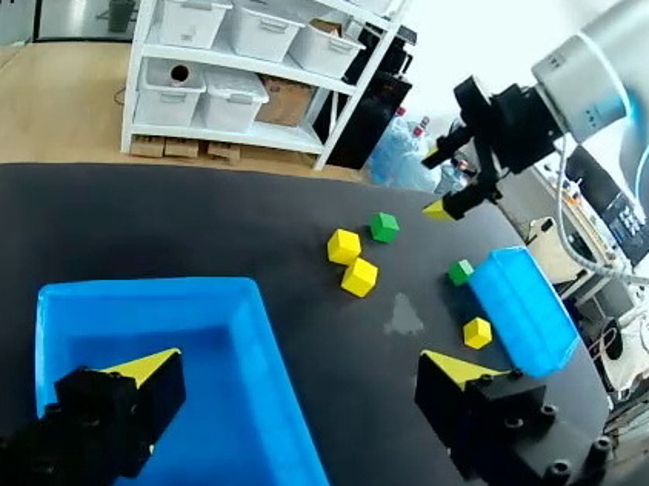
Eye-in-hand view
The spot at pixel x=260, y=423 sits 232 mm from the camera.
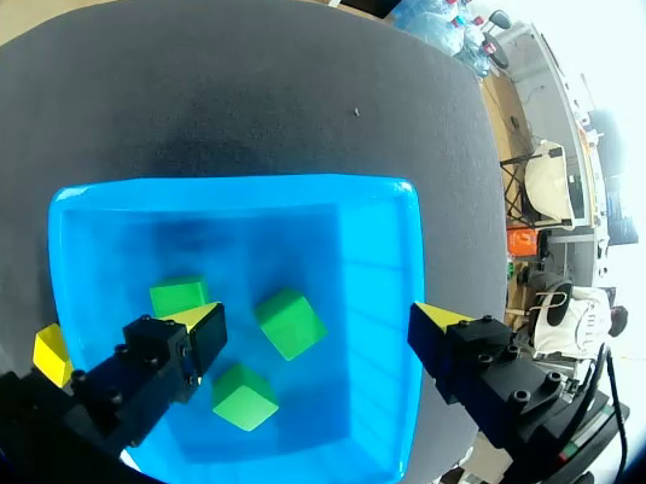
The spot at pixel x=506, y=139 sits 1572 mm from the camera.
